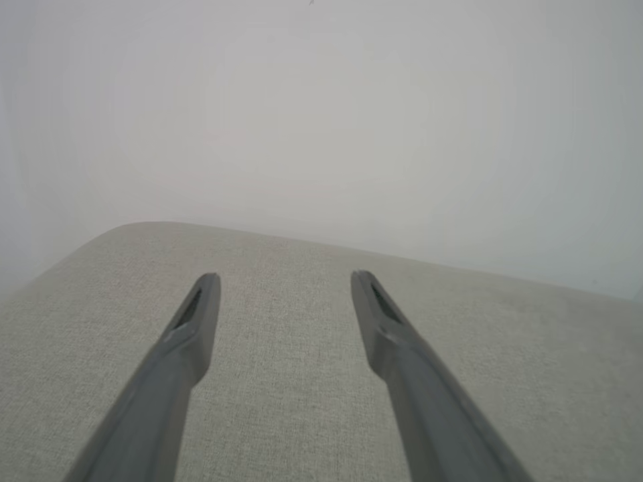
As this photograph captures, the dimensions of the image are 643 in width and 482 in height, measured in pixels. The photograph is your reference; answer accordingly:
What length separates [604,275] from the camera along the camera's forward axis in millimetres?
720

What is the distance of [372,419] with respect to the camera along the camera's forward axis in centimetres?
24.5

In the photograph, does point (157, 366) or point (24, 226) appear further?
point (24, 226)

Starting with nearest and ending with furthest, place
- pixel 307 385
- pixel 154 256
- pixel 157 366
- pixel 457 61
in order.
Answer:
pixel 157 366, pixel 307 385, pixel 154 256, pixel 457 61

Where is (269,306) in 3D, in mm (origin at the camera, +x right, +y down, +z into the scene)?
(-53, 67, 334)

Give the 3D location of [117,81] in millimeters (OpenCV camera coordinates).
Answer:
(-350, -276, 521)

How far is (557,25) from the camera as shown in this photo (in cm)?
50.7

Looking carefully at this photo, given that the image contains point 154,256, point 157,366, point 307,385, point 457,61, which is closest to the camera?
point 157,366

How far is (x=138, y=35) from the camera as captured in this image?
1.606 ft

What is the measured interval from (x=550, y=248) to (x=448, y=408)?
2.488 feet

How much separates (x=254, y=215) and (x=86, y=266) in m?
0.326

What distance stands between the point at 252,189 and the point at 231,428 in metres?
0.464

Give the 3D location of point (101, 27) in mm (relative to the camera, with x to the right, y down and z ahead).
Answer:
(-355, -348, 479)

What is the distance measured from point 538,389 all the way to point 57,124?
0.797 metres

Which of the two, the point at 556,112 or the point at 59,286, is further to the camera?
the point at 556,112

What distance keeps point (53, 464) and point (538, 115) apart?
2.443 feet

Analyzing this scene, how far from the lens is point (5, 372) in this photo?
22.3cm

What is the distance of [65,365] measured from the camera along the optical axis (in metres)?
0.236

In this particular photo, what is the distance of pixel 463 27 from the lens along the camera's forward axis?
511 millimetres

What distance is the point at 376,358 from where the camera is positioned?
85 millimetres

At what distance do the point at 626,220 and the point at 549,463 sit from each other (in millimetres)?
636

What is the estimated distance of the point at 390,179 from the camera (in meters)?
0.619

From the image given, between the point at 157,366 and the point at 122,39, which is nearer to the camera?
the point at 157,366
